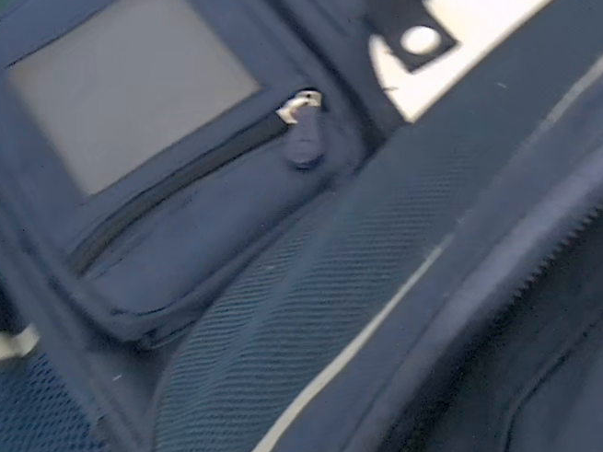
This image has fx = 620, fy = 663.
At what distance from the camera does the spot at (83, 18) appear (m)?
0.296 meters.
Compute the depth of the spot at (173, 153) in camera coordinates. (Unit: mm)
About 262 millimeters.
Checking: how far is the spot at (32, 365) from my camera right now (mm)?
Maybe 290 millimeters.
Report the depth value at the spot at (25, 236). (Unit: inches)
Close to 10.6 inches.
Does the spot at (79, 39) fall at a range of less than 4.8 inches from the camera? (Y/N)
N
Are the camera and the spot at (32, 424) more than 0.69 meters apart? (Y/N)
N
